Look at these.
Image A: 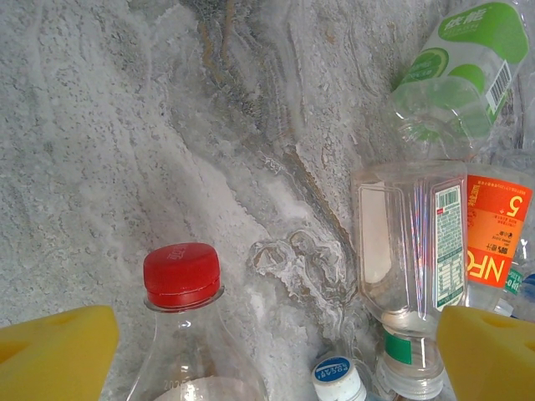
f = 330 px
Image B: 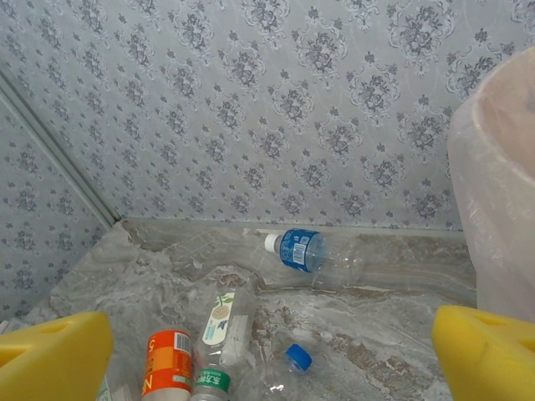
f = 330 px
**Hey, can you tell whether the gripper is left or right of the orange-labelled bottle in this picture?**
right

